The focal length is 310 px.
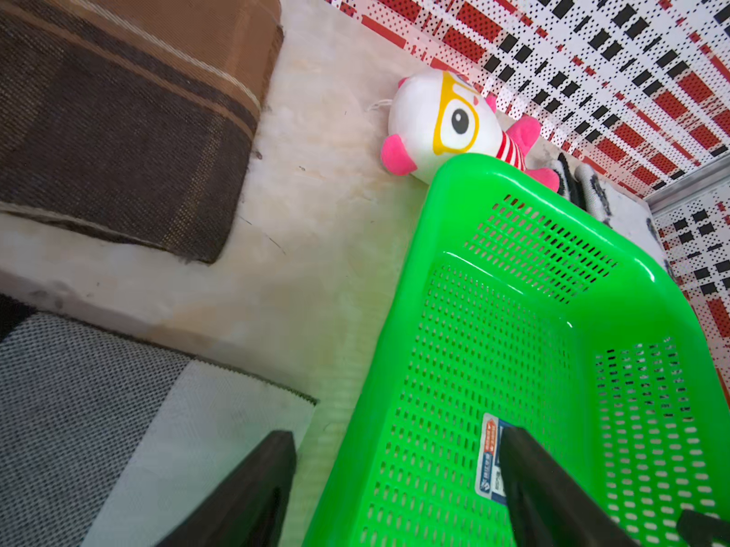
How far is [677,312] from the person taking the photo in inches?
9.50

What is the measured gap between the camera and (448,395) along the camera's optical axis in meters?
0.245

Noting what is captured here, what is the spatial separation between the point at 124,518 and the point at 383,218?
9.97 inches

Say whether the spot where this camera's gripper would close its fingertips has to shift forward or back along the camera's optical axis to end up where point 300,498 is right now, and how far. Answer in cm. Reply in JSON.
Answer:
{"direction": "forward", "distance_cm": 10.1}

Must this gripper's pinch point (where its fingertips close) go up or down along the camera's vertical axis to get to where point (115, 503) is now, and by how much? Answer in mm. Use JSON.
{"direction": "down", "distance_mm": 51}

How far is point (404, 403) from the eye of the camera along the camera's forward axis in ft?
0.753

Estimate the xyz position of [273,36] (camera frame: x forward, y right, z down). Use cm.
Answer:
(29.7, -8.5, -21.0)

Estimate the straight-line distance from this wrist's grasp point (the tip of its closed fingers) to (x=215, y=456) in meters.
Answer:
0.128

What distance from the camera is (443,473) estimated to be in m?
0.221

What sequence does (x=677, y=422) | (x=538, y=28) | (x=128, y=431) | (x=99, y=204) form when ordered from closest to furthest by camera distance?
1. (x=128, y=431)
2. (x=99, y=204)
3. (x=677, y=422)
4. (x=538, y=28)

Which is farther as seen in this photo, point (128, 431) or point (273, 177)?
point (273, 177)

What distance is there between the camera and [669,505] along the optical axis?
0.689 feet

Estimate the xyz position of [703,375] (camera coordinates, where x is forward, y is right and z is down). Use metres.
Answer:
(0.219, 0.270, 0.076)

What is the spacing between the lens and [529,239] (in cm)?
27.1

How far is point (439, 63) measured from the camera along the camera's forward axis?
469mm

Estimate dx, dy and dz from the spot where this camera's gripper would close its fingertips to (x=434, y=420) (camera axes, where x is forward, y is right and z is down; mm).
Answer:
(138, 45, 57)

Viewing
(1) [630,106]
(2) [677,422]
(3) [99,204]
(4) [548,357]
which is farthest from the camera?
(1) [630,106]

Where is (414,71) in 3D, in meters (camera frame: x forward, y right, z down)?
(0.421, 0.071, -0.266)

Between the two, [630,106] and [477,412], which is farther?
[630,106]

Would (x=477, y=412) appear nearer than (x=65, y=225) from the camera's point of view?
No

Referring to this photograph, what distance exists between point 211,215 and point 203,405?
0.113 metres

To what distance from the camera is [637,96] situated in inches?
18.60

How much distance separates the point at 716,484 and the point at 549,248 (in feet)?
0.644

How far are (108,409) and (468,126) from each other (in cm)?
32.5

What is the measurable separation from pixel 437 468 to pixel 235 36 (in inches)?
14.34

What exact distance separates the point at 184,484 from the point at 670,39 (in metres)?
0.720

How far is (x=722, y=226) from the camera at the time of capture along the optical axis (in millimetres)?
547
